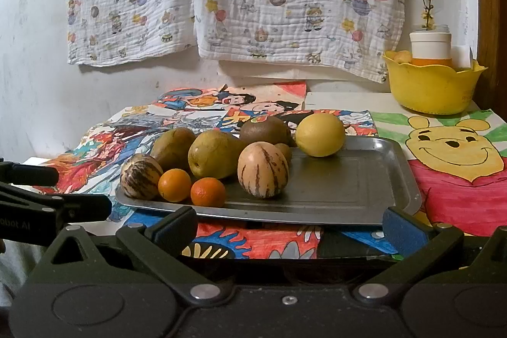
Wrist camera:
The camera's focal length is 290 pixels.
the lemon real width: 6.0 centimeters.
the striped melon located at <262, 165> to the lemon located at <319, 134> dist: 10.2 centimeters.
the striped melon located at <262, 165>_width: 4.8 centimeters.
depth order the metal tray vs the yellow bowl - farther: The yellow bowl.
